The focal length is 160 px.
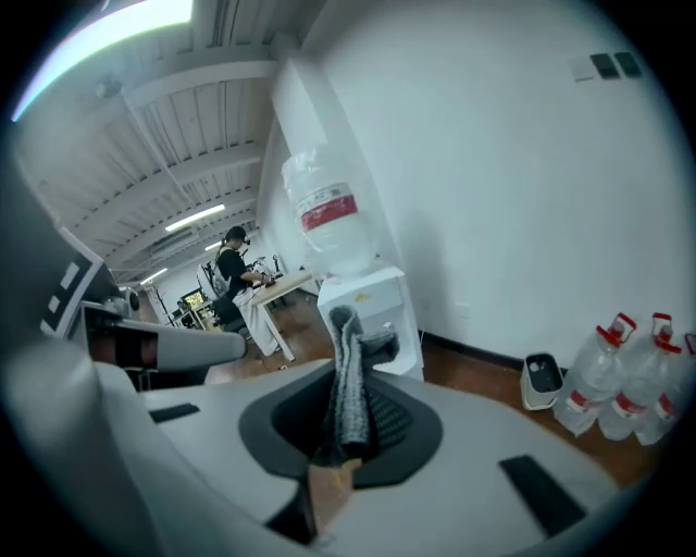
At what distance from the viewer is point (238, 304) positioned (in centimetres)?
160.3

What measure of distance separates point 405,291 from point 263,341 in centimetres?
191.0

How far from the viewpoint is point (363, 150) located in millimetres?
894

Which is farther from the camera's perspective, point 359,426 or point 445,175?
point 445,175

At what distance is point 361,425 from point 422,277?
1090 millimetres

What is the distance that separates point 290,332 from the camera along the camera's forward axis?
2.171 m

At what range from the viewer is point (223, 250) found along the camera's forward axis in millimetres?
1383

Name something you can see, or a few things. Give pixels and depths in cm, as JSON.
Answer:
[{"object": "grey cloth", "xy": [349, 381], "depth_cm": 8.2}, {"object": "dispenser", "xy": [374, 309], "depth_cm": 52.0}]

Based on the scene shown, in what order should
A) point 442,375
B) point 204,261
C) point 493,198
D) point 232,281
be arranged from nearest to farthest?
point 493,198 < point 442,375 < point 232,281 < point 204,261

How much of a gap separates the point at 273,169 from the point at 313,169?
2319 millimetres

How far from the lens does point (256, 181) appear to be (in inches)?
116.44

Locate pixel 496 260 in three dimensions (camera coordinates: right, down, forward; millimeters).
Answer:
(693, -75, 617)

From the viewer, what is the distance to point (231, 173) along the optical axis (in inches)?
90.87

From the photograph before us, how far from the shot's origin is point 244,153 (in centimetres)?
180.2

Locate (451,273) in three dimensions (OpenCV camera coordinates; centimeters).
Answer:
(58.9, -1.7, 85.1)

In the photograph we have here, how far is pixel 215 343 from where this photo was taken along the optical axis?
97 mm

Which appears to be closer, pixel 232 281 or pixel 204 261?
pixel 232 281

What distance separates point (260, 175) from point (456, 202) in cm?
344.9
